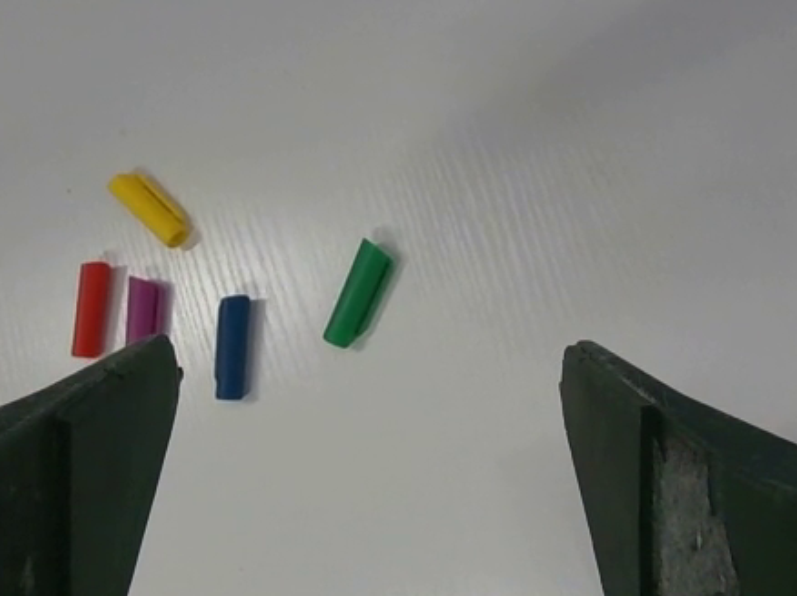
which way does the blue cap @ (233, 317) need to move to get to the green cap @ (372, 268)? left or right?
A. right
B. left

A

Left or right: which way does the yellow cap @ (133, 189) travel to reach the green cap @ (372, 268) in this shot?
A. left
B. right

B

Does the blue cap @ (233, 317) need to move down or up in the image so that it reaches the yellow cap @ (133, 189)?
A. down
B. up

B

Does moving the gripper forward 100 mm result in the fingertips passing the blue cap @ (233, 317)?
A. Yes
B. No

A

